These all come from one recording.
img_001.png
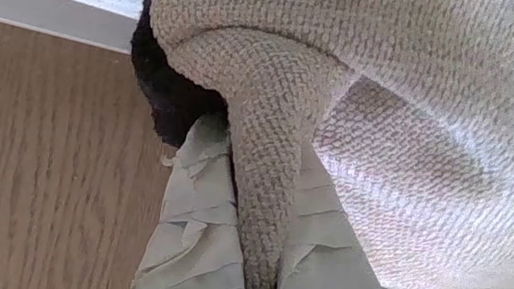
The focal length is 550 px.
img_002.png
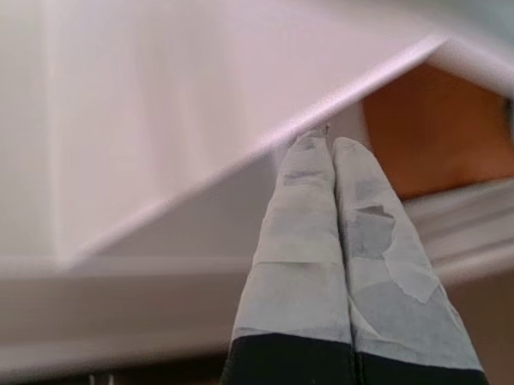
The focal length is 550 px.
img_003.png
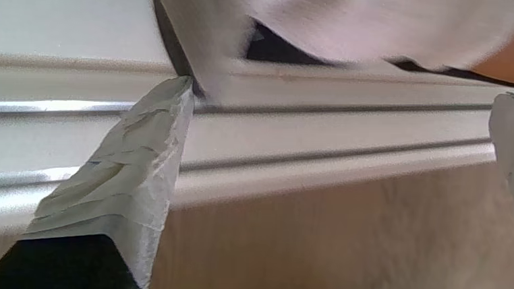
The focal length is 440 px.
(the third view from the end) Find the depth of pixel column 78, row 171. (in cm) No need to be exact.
approx. 29 centimetres
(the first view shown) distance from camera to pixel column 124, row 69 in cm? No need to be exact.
approx. 29 centimetres
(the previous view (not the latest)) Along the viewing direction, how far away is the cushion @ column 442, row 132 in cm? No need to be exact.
approx. 69 centimetres
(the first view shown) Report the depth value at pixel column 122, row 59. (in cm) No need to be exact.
approx. 29 centimetres
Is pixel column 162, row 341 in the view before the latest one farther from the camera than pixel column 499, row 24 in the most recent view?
yes
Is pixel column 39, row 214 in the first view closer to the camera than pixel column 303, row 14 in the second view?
yes
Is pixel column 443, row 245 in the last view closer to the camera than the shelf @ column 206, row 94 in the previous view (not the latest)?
no
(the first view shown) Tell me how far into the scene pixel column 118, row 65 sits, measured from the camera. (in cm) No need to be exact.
approx. 29 centimetres
